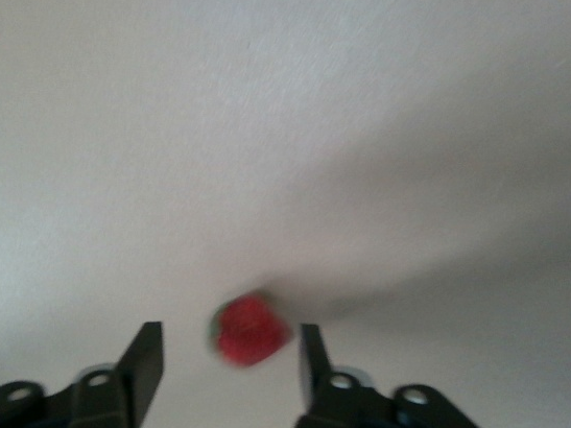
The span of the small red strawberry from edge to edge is 3.3 centimetres.
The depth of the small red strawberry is 19.7 centimetres.
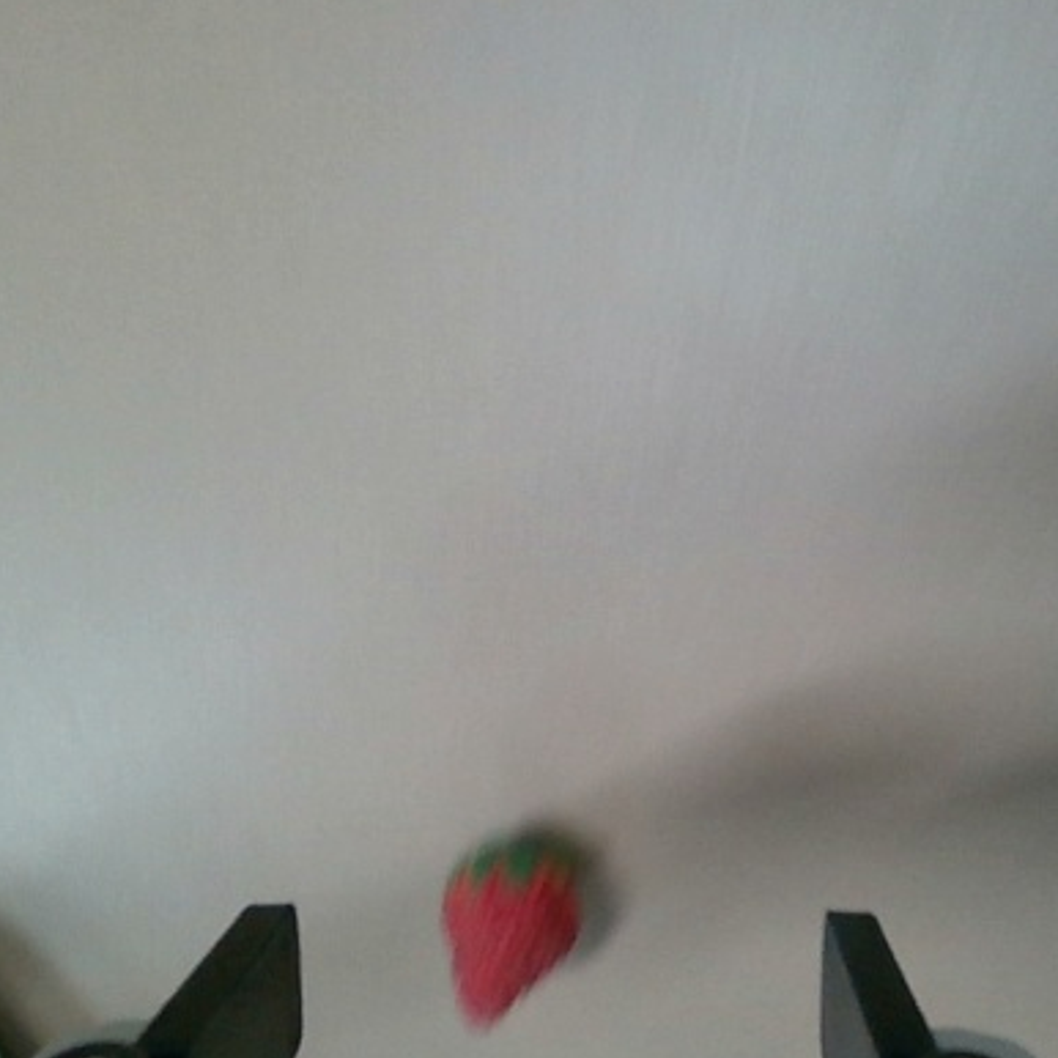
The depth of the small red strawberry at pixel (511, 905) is 24.6 centimetres.
